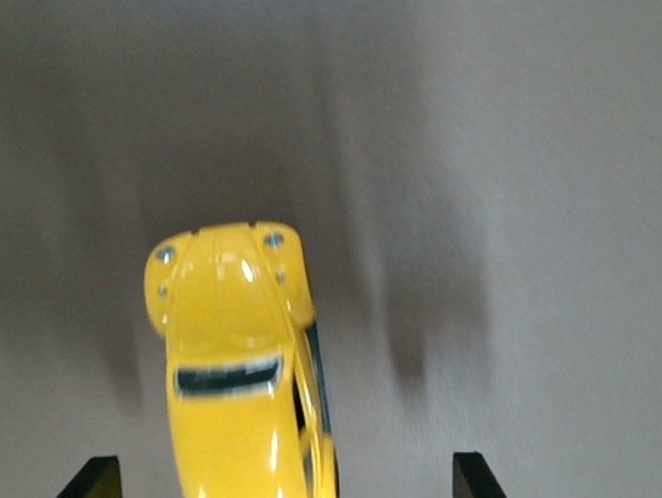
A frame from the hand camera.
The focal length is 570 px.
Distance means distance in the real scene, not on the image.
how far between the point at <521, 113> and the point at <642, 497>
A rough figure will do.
~13 cm

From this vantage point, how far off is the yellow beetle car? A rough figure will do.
~14 cm

